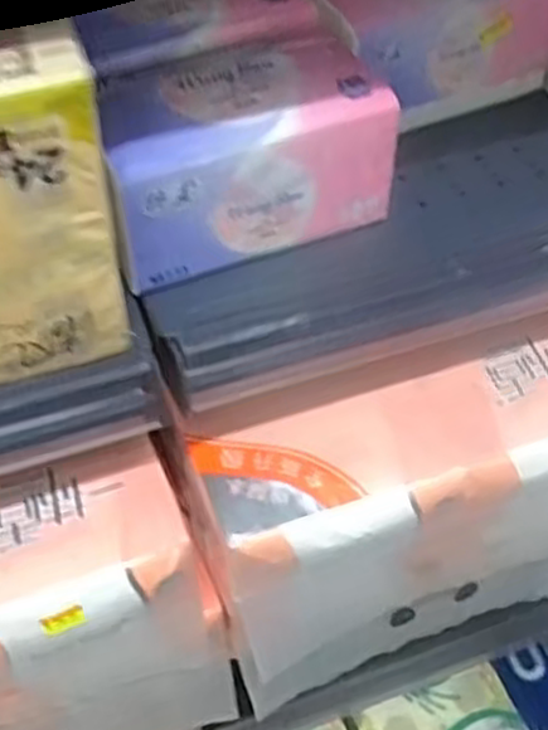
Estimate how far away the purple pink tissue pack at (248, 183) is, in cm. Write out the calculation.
Endpoints: (112, 187), (400, 107)
Actual size ≈ 14.9 cm
Size in the image = √((400 − 112)² + (187 − 107)²) = 299 px
Focal length ≈ 870 px
Depth = focal length × actual size / size in the image = 870 × 14.9 / 299 = 43.4 cm
